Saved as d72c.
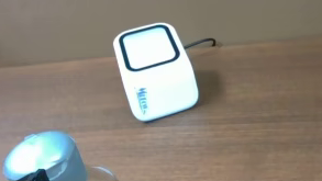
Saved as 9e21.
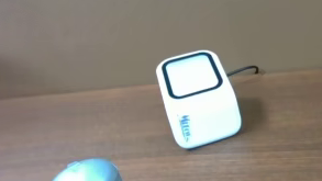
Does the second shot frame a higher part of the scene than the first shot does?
yes
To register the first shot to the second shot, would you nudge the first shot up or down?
down
